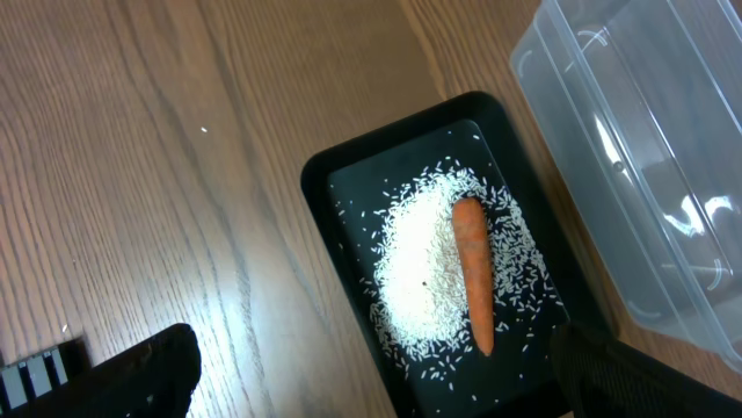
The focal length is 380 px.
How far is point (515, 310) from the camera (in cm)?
34.2
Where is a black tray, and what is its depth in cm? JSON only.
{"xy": [375, 161], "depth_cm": 35.4}
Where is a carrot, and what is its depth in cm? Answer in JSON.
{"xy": [470, 222], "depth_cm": 32.5}
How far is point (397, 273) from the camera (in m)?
0.340
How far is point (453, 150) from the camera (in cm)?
35.9
